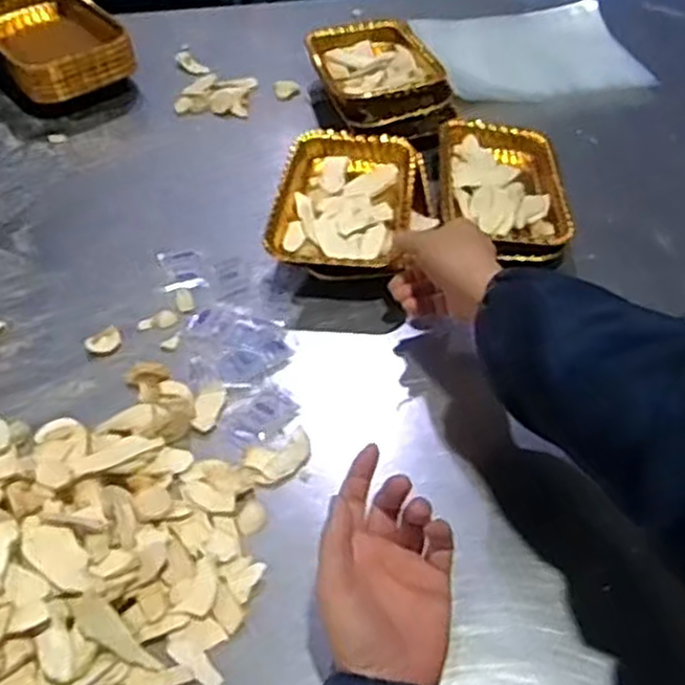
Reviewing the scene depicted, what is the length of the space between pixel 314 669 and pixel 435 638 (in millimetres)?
86

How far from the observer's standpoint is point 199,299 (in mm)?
695

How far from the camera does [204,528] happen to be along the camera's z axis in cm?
55.3

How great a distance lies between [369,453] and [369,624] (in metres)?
0.102

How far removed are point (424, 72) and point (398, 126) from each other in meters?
0.063

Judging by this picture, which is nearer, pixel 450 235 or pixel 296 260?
pixel 450 235

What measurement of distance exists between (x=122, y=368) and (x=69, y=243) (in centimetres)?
17.1

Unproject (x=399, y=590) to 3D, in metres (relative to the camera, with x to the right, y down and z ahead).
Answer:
(0.036, 0.146, 0.472)

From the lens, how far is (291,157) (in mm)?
771

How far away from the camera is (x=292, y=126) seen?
860 mm

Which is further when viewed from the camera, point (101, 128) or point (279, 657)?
point (101, 128)

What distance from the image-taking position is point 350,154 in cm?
78.8

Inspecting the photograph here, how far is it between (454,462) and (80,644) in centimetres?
26.3

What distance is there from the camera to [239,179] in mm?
804

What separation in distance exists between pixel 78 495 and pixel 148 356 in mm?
141

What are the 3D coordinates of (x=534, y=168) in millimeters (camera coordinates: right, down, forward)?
(202, -184, 788)

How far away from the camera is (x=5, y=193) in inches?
31.63

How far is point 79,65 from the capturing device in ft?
2.846

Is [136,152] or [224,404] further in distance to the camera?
[136,152]

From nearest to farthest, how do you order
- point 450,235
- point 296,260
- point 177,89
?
point 450,235 → point 296,260 → point 177,89

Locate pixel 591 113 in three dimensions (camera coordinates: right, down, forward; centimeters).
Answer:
(28.9, -26.7, 85.9)

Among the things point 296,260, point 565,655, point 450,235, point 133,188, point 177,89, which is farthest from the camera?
point 177,89

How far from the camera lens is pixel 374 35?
909mm
